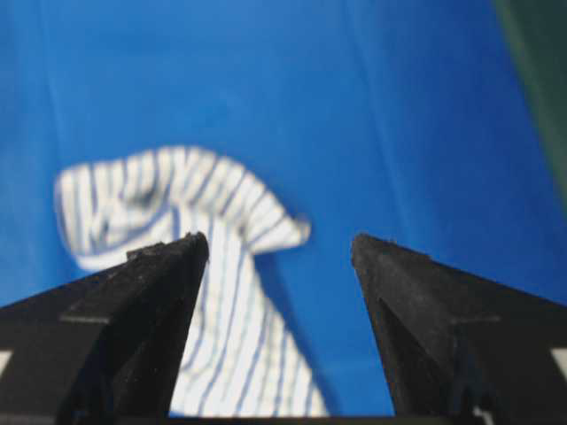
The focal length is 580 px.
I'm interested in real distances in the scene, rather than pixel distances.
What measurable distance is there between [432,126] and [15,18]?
389 millimetres

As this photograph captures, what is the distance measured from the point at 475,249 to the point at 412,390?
406 millimetres

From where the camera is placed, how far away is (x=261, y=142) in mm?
508

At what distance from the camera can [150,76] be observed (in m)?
0.512

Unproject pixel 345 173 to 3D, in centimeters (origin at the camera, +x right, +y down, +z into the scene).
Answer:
(5.8, -4.2, 51.0)

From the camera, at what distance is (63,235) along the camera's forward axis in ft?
1.510

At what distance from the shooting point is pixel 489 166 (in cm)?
52.9

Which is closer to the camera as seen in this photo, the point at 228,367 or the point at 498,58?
the point at 228,367

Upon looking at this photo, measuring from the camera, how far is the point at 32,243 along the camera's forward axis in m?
0.455

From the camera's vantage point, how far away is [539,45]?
0.554 metres

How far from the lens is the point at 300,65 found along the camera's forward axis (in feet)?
1.758

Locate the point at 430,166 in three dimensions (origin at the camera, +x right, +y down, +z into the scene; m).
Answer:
(0.136, -0.049, 0.521)

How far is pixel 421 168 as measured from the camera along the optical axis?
0.520 m

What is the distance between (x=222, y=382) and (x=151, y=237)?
12.7 centimetres

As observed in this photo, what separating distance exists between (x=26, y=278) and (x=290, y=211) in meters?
0.217

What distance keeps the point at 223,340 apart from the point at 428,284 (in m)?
0.343

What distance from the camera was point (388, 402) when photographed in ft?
1.499

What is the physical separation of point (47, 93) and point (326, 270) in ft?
0.927

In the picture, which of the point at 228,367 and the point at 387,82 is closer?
the point at 228,367

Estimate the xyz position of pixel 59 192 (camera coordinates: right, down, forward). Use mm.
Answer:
(-179, -23, 469)
